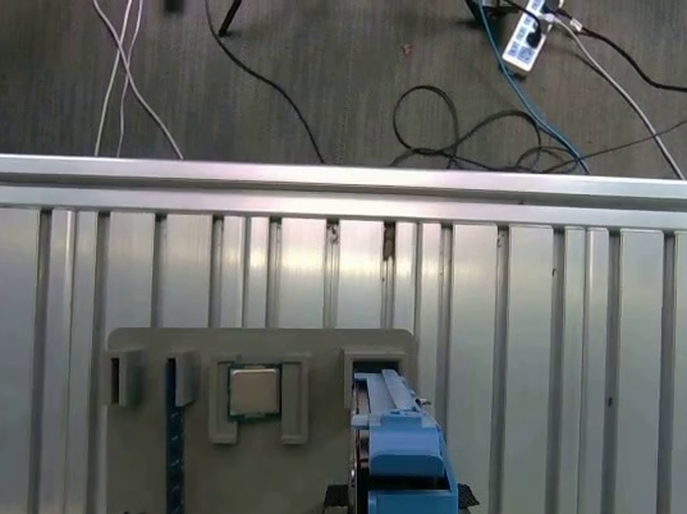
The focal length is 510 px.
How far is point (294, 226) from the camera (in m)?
0.356
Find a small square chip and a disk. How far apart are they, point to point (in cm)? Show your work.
Small square chip: at (253, 390), depth ≈ 33.3 cm
Disk: at (403, 486), depth ≈ 12.4 cm
Difference across the image ≈ 8.1 cm
Depth difference = 33.3 - 12.4 = 20.9 cm
Total distance = √(difference across the image² + depth difference²) = √(8.1² + 20.9²) = 22.4 cm
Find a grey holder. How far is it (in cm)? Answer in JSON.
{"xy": [147, 371], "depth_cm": 34.1}
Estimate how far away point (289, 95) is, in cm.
121.1
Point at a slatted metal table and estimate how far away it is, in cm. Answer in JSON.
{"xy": [595, 320], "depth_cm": 35.8}
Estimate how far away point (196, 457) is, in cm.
34.3
